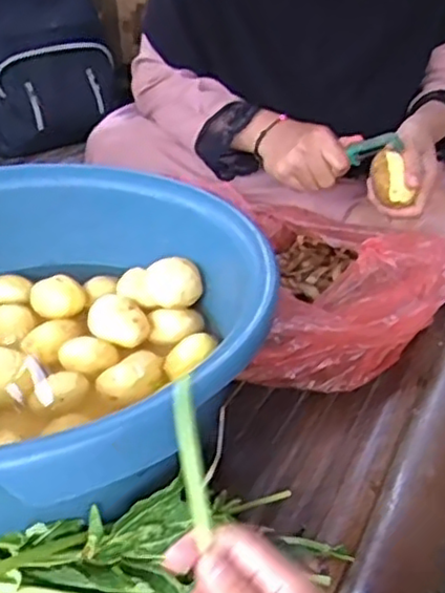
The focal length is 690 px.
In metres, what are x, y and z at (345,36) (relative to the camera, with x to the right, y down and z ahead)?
(0.154, -0.323, 0.866)

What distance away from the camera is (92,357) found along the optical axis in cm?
59.4

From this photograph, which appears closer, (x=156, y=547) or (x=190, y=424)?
(x=190, y=424)

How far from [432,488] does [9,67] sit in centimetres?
85.6

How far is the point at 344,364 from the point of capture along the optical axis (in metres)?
0.671

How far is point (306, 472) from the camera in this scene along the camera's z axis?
22.91 inches

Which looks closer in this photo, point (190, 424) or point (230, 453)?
point (190, 424)

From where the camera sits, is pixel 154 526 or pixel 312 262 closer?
pixel 154 526

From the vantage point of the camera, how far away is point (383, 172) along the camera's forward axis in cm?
71.8

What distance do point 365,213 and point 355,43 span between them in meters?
0.212

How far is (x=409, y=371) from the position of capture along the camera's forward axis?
68.4 cm

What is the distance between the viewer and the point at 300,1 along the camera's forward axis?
85.3cm

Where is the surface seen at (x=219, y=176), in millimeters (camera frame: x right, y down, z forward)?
(-2, -146, 860)

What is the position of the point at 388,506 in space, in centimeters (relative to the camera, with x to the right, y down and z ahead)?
(13.6, 17.2, 55.4)

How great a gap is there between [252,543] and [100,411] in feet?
0.750

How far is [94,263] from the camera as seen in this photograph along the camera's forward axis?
0.680m

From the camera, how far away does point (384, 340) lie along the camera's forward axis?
0.665m

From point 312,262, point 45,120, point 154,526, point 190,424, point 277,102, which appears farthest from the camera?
point 45,120

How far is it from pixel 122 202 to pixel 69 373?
0.558ft

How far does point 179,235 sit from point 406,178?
244 mm

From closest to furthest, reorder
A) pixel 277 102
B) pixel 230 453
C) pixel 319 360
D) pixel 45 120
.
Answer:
pixel 230 453 → pixel 319 360 → pixel 277 102 → pixel 45 120

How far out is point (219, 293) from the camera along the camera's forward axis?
0.611 meters

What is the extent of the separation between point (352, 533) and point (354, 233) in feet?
1.247
